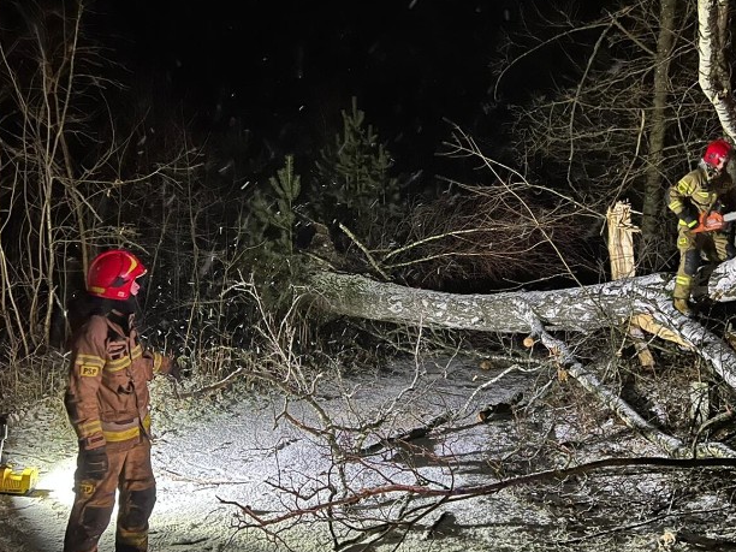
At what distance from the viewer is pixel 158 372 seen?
14.2 ft

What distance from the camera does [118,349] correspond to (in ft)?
12.8

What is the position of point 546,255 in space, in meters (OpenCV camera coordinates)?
(2.78, -0.32, 10.88)

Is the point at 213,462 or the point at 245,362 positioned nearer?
the point at 213,462

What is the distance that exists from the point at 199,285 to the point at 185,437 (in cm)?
434

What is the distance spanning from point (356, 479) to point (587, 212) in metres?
4.75

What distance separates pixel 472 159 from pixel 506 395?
17262mm

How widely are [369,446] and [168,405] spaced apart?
2.37 meters

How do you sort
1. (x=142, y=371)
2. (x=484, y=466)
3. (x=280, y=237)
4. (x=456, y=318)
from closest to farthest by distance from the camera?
(x=142, y=371)
(x=484, y=466)
(x=456, y=318)
(x=280, y=237)

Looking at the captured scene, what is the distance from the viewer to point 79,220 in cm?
912

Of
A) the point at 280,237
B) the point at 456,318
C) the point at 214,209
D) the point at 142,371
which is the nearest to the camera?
the point at 142,371

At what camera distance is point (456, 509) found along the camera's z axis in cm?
504

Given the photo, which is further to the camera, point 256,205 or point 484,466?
point 256,205

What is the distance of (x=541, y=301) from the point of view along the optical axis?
7434 millimetres

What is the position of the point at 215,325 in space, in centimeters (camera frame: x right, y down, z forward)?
(-221, 71, 1002)

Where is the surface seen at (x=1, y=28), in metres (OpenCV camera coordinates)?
(-4.84, -3.27, 8.98)

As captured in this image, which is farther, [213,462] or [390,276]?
[390,276]

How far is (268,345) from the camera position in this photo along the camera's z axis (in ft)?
26.0

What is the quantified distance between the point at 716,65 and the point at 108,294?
12.6 feet

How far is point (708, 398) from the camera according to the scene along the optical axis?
5.65 meters

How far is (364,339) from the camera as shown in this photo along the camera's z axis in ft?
33.8

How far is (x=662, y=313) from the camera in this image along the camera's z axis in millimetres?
6398

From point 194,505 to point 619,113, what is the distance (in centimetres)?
806
